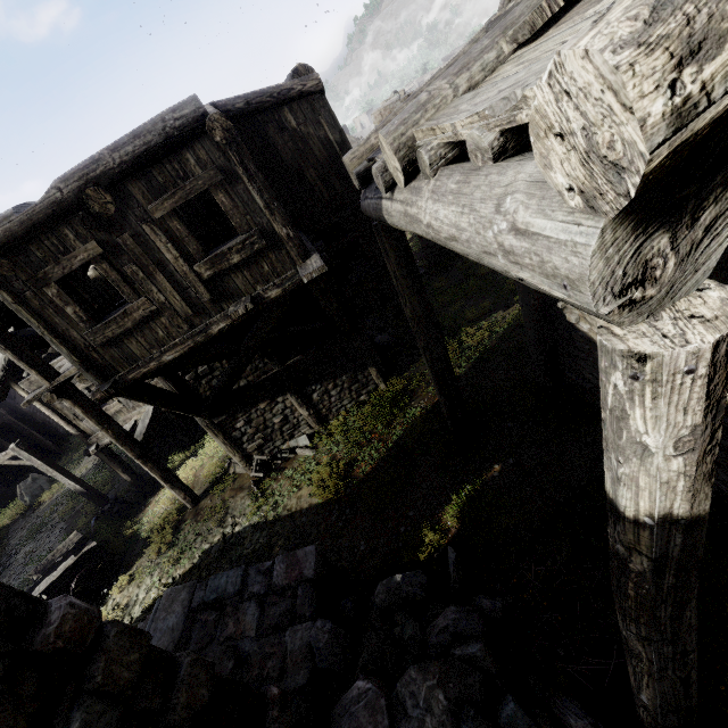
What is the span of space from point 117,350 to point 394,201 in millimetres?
6239

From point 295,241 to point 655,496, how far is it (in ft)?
21.5

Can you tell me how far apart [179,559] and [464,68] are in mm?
11981

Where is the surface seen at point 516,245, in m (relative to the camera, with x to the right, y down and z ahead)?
(0.66, -0.52, 1.58)

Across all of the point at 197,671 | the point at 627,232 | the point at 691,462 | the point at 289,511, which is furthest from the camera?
the point at 289,511

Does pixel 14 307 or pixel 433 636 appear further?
pixel 14 307

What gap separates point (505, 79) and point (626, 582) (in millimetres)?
2982

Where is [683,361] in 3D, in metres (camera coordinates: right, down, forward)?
(1.06, -0.01, 1.21)

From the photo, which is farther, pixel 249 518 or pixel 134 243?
pixel 249 518

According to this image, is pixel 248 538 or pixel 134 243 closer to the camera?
pixel 134 243

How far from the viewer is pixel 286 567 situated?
643cm

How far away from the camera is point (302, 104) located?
26.1 feet

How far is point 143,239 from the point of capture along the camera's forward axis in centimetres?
628

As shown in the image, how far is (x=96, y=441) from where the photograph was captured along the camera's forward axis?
1251 centimetres

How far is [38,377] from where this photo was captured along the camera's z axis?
873 cm

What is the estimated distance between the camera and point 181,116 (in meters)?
5.67

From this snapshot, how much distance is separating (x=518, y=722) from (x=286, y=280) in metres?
7.04

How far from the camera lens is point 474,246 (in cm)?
200

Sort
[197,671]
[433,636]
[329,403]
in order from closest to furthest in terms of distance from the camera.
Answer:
[197,671], [433,636], [329,403]

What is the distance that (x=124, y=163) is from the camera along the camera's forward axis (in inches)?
225

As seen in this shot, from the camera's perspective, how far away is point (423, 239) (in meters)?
18.2

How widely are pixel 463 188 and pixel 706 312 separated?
4.37ft

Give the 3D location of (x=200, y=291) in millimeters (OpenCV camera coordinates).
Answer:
(-3036, -1343, 6770)
